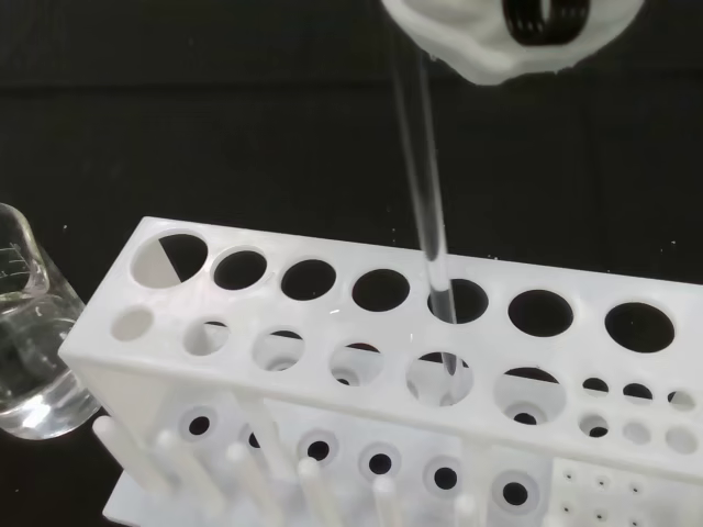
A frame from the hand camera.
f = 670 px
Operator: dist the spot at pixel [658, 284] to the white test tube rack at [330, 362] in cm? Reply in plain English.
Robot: I'd say 11.7 cm.
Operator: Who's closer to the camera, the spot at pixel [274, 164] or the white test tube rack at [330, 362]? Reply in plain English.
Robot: That's the white test tube rack at [330, 362].
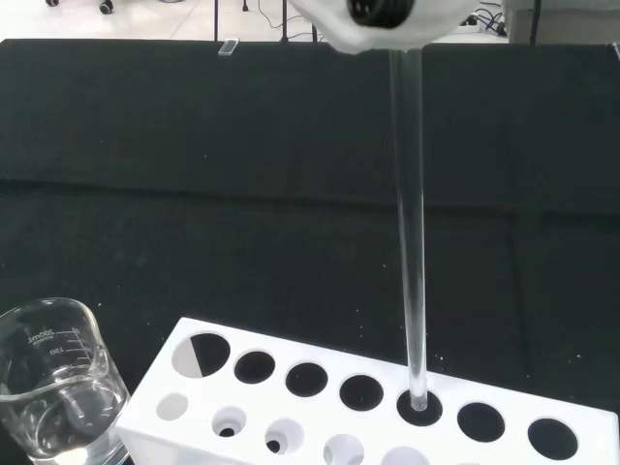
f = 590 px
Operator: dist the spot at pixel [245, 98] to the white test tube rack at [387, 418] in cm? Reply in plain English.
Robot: I'd say 50.5 cm.
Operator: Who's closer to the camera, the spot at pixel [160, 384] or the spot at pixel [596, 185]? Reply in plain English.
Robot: That's the spot at pixel [160, 384].
